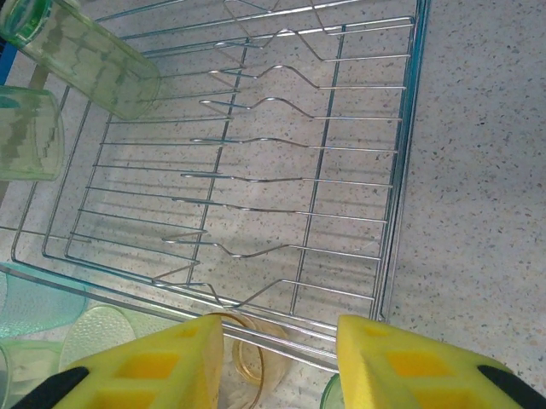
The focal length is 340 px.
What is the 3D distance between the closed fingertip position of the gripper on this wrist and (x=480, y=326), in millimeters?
217

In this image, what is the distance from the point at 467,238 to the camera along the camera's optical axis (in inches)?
10.21

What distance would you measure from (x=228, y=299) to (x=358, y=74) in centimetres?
25.9

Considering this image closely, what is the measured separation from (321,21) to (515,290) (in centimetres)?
32.0

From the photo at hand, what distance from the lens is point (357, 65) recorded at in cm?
33.6

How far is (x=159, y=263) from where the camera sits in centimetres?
37.4

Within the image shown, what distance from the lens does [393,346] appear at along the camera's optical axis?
0.07 meters

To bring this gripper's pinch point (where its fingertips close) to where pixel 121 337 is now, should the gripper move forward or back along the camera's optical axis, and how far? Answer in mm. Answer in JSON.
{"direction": "forward", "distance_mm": 134}

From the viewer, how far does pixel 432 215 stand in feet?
0.90

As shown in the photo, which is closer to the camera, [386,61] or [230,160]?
[386,61]

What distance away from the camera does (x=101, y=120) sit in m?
0.48

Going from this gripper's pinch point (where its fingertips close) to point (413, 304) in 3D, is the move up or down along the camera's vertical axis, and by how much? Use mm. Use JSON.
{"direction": "down", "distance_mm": 42}

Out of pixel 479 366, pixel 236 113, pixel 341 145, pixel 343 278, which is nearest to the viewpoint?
pixel 479 366

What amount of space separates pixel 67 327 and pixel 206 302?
0.668 feet

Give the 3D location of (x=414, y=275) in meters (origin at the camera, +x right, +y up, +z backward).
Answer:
(0.113, -0.055, -0.268)

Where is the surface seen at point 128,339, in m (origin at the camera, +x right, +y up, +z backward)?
(-0.099, -0.089, -0.224)

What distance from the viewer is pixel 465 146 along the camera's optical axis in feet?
0.91

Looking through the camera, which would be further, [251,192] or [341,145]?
[251,192]

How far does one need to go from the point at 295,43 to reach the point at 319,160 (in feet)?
0.49

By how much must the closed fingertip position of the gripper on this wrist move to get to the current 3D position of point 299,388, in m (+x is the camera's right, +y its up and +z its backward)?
(0.020, -0.118, -0.187)

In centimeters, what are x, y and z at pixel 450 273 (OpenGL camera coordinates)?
(13.7, -5.1, -25.8)

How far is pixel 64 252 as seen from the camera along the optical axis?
1.454 feet

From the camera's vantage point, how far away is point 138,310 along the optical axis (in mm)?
238

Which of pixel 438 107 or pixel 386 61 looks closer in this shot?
pixel 438 107

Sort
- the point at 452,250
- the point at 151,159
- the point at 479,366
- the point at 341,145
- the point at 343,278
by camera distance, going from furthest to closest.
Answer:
1. the point at 151,159
2. the point at 341,145
3. the point at 343,278
4. the point at 452,250
5. the point at 479,366

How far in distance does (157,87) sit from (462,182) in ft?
1.18

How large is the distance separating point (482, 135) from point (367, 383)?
0.28m
